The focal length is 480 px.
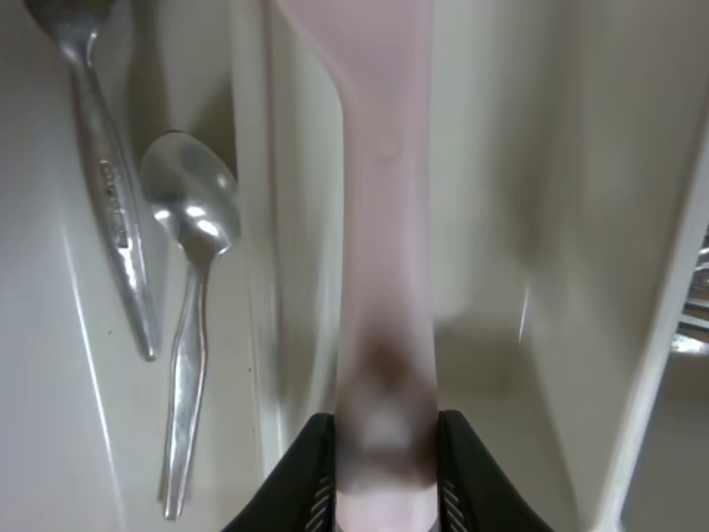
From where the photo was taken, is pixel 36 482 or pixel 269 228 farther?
pixel 36 482

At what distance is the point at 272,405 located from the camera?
160mm

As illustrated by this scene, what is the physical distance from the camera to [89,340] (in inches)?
6.14

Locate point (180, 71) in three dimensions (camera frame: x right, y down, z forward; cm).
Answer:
(-4.3, -4.9, 12.4)

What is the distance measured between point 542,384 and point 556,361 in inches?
0.47

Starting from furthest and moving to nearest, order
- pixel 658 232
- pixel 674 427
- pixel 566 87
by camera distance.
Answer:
pixel 674 427, pixel 566 87, pixel 658 232

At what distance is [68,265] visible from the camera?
147 mm

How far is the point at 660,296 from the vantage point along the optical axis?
91 mm

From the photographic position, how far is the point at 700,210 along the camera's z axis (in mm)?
84

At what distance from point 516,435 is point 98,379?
133 millimetres

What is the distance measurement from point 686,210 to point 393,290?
0.057m

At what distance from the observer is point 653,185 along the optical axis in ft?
0.298

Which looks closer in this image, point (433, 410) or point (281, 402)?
point (433, 410)

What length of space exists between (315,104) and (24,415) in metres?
0.132

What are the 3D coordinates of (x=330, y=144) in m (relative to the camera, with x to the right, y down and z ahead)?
(-0.006, -0.032, 0.127)

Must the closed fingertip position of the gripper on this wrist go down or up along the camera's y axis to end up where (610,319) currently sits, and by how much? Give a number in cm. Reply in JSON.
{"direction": "up", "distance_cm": 2.2}

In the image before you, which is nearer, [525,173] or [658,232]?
[658,232]

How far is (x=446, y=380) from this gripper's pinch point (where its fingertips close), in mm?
62

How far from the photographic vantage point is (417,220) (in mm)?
83

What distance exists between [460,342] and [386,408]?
2.57 inches

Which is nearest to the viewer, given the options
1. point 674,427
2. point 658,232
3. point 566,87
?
point 658,232

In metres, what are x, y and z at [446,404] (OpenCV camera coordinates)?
(0.030, 0.045, 0.154)

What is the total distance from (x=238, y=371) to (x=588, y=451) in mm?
105

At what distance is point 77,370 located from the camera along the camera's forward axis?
0.159 metres

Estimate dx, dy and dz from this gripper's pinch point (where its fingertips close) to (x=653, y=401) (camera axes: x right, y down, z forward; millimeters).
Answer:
(59, -4, 4)

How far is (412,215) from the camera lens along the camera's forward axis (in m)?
0.082

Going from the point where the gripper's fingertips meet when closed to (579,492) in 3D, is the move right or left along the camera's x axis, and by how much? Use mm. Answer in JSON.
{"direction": "right", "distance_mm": 50}
